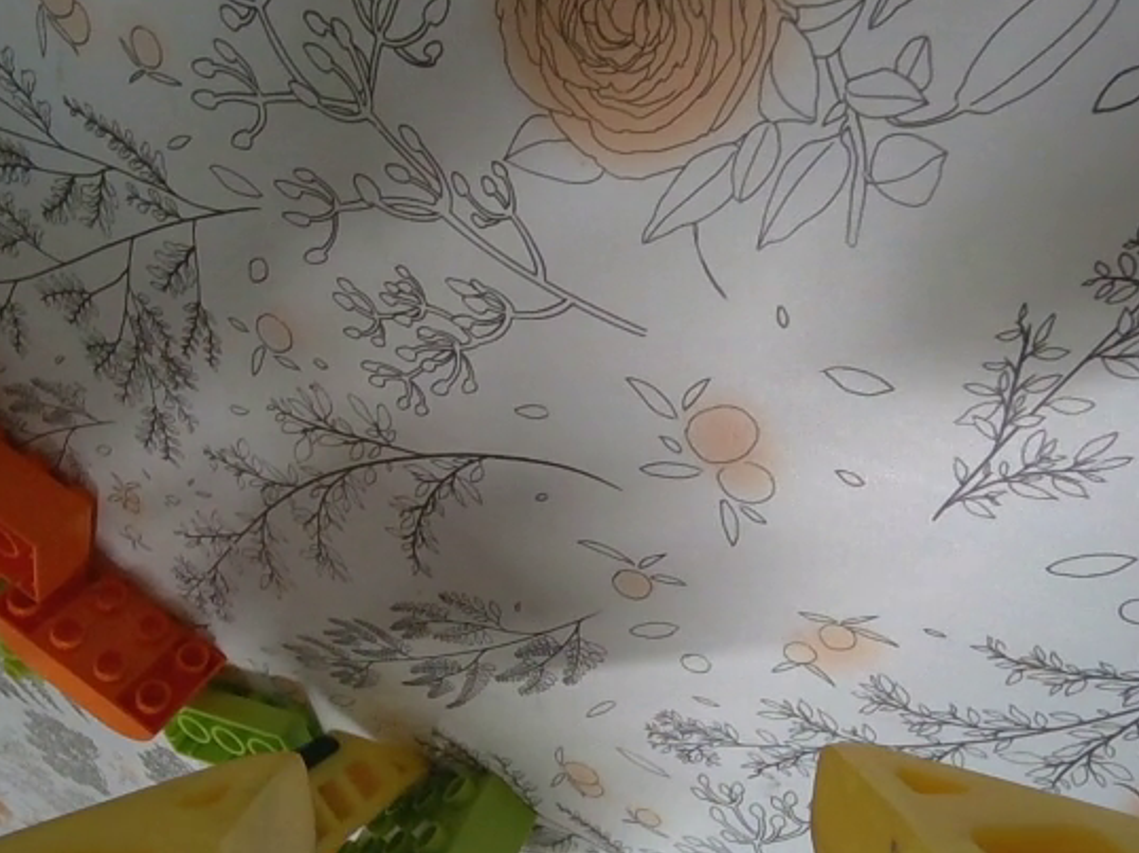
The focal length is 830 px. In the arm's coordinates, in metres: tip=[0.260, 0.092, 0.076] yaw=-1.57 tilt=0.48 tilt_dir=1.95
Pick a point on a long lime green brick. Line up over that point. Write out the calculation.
Long lime green brick: at (454, 832)
Spot straight below the gripper: (726, 473)
Offset right in the image: about -0.055 m
Offset up in the image: about -0.122 m
Image right, in the arm's axes = (cos(yaw), sin(yaw)) = (cos(-1.57), sin(-1.57)) = (0.001, -1.000)
Image up, in the arm's axes = (-sin(yaw), cos(yaw)) = (1.000, 0.001)
Move = offset right * image right + offset up * image up = -0.055 * (0.001, -1.000) + (-0.122) * (1.000, 0.001) = (-0.122, 0.055) m
Target = tip + move = (0.260, 0.092) + (-0.122, 0.055) = (0.138, 0.147) m
Length of the move = sqrt((-0.122)^2 + 0.055^2) = 0.134 m
Already lined up (within 0.02 m)? 0.134 >= 0.02, so no
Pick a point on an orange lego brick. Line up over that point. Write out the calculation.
Orange lego brick: at (102, 640)
Spot straight below the gripper: (726, 473)
Offset right in the image: about -0.175 m
Offset up in the image: about -0.100 m
Image right, in the arm's axes = (cos(yaw), sin(yaw)) = (cos(-1.57), sin(-1.57)) = (0.001, -1.000)
Image up, in the arm's axes = (-sin(yaw), cos(yaw)) = (1.000, 0.001)
Move = offset right * image right + offset up * image up = -0.175 * (0.001, -1.000) + (-0.100) * (1.000, 0.001) = (-0.100, 0.175) m
Target = tip + move = (0.260, 0.092) + (-0.100, 0.175) = (0.160, 0.267) m
Length of the move = sqrt((-0.100)^2 + 0.175^2) = 0.202 m
Already lined up (within 0.02 m)? 0.202 >= 0.02, so no
